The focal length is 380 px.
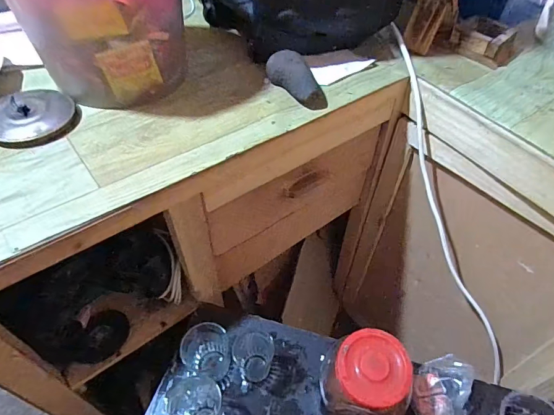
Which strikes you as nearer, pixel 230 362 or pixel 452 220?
pixel 230 362

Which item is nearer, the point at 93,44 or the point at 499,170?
the point at 93,44

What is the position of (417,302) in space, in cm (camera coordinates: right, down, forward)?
(38.3, 26.1, 101.7)

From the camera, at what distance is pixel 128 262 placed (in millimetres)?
668

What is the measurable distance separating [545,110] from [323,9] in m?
0.434

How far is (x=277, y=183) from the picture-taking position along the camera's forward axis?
0.666 m

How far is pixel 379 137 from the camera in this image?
797 mm

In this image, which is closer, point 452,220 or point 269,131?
point 269,131

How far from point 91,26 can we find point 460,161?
2.085 feet

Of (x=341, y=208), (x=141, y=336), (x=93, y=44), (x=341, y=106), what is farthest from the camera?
(x=341, y=208)

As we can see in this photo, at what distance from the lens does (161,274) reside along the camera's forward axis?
2.354ft

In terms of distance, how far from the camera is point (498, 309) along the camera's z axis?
785mm

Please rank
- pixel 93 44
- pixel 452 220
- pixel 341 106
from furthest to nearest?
pixel 452 220 > pixel 341 106 > pixel 93 44

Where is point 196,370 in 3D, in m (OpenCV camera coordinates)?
(-0.127, 0.263, 0.626)

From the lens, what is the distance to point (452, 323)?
0.924 m

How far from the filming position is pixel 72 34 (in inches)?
21.50

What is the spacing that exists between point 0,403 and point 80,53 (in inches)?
50.40

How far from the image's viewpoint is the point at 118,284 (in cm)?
66.4

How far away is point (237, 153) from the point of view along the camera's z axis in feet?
1.827

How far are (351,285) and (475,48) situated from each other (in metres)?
0.763

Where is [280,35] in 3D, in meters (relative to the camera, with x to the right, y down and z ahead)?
(0.007, -0.299, 0.666)

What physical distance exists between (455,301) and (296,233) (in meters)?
0.414

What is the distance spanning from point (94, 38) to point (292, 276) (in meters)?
0.650
